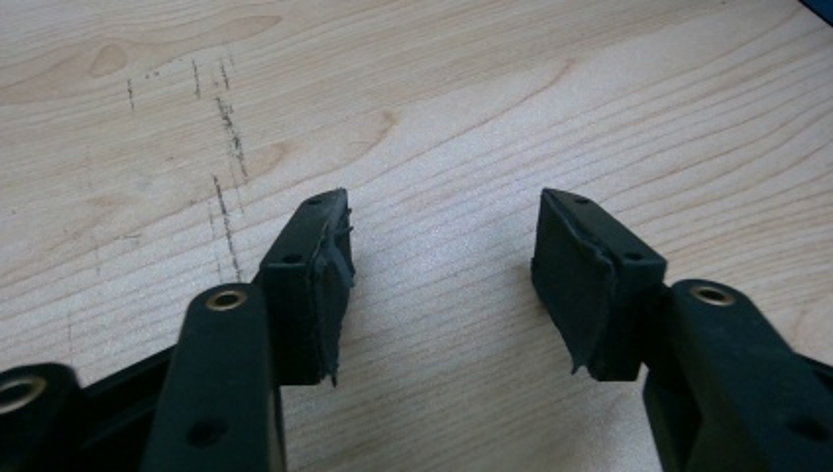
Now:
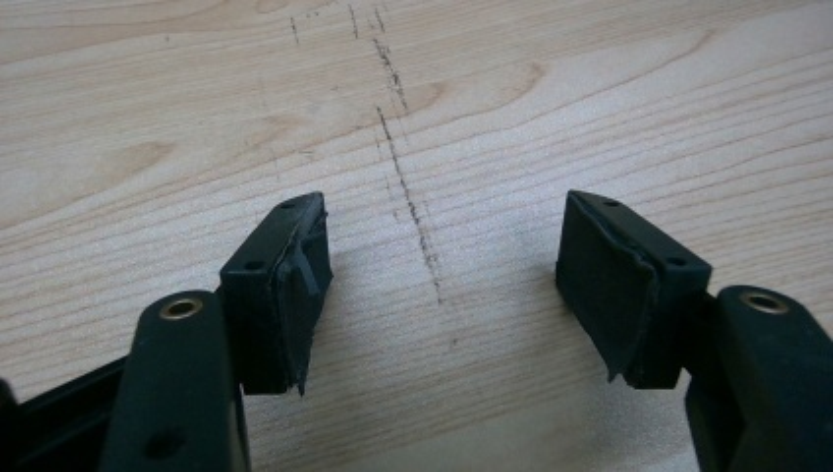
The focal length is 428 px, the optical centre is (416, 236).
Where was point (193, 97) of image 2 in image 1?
[8, 182]
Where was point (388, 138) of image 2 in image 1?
[222, 212]
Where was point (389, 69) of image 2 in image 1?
[231, 132]
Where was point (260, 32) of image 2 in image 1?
[91, 100]
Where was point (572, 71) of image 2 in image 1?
[426, 117]
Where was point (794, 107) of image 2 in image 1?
[651, 137]
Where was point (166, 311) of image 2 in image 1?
on the gripper
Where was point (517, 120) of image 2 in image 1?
[364, 178]
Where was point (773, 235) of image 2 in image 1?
hidden
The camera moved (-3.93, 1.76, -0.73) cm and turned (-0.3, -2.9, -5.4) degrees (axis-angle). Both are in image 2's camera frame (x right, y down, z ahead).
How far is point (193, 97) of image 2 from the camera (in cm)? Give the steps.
In image 1: (8, 182)
Lens distortion: small
With the camera's turn undone = (8, 182) rotated by (0.3, 2.9, 5.4) degrees = (54, 147)
Shift in x = 54 - 193 = -139 px
Pixels from centre = 54 - 416 = -362 px
Depth = (focal length × move right - pixels from centre × move ahead) / shift = (428 × (-3.93) - (-362) × (-0.73)) / (-139) = (-1682.04 - 264.26) / (-139) = -1946.3 / (-139) = 14.0 cm
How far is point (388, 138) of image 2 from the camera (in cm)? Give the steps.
In image 1: (222, 212)
Lens distortion: small
With the camera's turn undone = (222, 212) rotated by (0.3, 2.9, 5.4) degrees = (251, 194)
Shift in x = 251 - 388 = -137 px
Pixels from centre = 251 - 416 = -165 px
Depth = (focal length × move right - pixels from centre × move ahead) / shift = (428 × (-3.93) - (-165) × (-0.73)) / (-137) = (-1682.04 - 120.45) / (-137) = -1802.49 / (-137) = 13.2 cm
